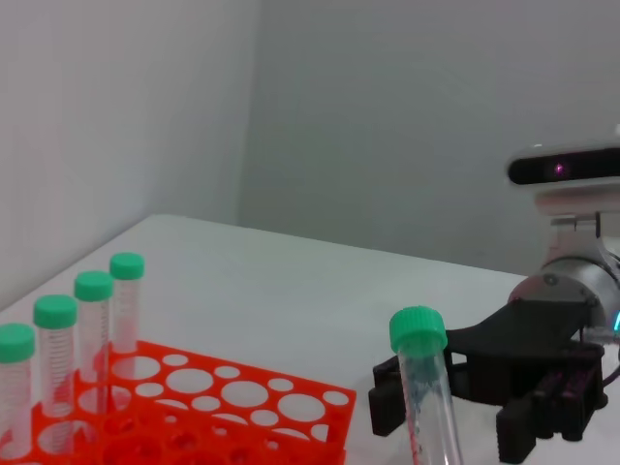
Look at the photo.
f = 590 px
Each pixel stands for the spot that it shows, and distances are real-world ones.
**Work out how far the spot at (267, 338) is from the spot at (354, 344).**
I get 8.5cm.

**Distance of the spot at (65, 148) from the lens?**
The camera is 62.4cm from the spot at (65, 148).

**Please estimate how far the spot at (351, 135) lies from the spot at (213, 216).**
My estimate is 28.6cm.

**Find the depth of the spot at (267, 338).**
Its depth is about 56.8cm.

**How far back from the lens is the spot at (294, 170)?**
110.1cm from the camera.

